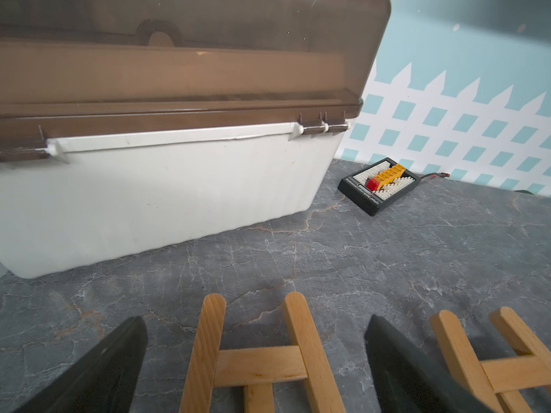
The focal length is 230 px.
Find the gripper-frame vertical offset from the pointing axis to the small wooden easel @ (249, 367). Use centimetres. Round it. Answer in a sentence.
The up/down offset of the small wooden easel @ (249, 367) from the tool axis, in the end effector's frame, is 8 centimetres down.
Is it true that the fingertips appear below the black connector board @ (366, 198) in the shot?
Yes.
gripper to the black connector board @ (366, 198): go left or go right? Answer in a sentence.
Compared with the jaws, the black connector board @ (366, 198) is off to the right.
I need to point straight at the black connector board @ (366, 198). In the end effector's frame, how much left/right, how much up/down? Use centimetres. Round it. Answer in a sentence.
To center the black connector board @ (366, 198) on the tool axis, the gripper moves 16 centimetres right and 6 centimetres down.
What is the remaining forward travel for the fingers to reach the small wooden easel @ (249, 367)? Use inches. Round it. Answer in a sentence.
The remaining forward travel before the fingers are even with the small wooden easel @ (249, 367) is 1 inch.
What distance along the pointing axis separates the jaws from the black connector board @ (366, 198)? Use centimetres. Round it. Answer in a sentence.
The axial distance from the jaws to the black connector board @ (366, 198) is 23 centimetres.
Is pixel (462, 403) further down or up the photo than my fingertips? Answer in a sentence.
In the photo, pixel (462, 403) appears further down.
